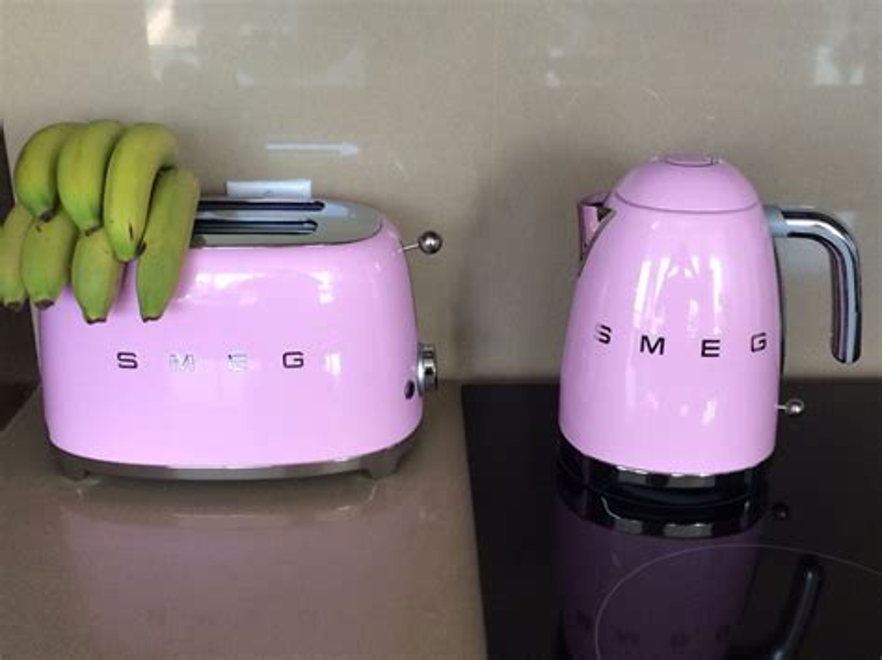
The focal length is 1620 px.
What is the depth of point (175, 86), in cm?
132.9
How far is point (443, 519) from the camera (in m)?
1.229
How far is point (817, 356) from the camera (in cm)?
144.3
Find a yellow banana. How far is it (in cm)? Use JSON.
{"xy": [166, 240], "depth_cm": 116.3}
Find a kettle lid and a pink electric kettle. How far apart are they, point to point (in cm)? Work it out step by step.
Kettle lid: pixel (687, 184), depth ≈ 117.3 cm
Pink electric kettle: pixel (687, 330), depth ≈ 118.1 cm
Gap in the image plane ≈ 10.5 cm
Depth gap = 118.1 − 117.3 = 0.8 cm
Total distance = √(gap in the image plane² + depth gap²) = √(10.5² + 0.8²) = 10.5 cm
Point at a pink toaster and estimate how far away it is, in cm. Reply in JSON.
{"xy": [248, 354], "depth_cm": 120.7}
